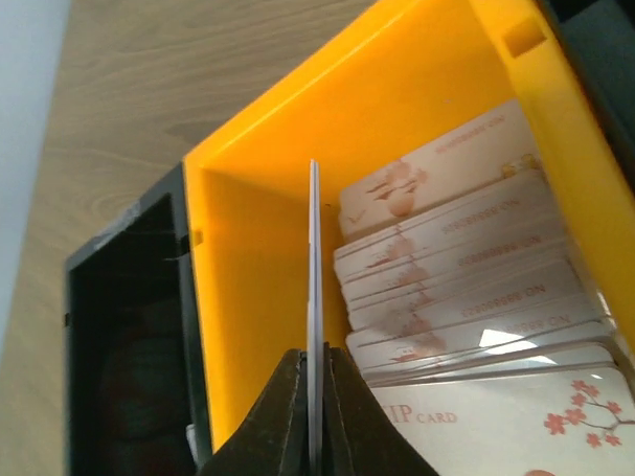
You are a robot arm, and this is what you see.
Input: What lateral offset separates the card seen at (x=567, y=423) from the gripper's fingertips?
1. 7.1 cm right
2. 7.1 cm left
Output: 1. 7.1 cm right
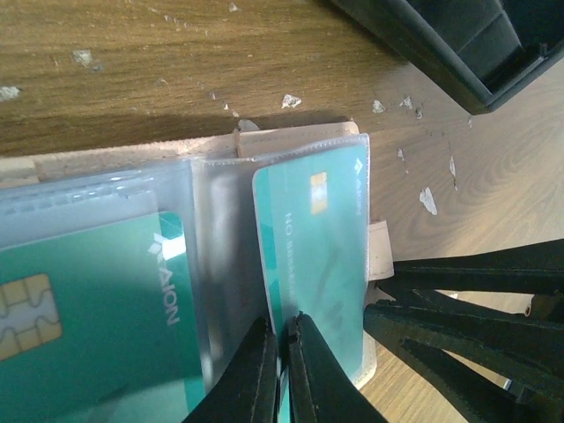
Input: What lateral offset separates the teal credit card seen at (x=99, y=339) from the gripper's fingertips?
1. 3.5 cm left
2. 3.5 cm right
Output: 1. 3.5 cm left
